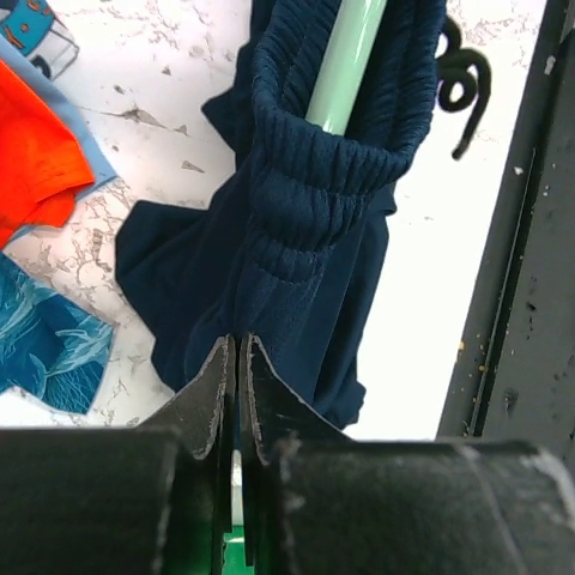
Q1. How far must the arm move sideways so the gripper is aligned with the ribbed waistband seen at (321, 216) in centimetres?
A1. Approximately 3.0 centimeters right.

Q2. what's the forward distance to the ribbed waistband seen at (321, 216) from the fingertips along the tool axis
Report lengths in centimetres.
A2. Still 5.0 centimeters.

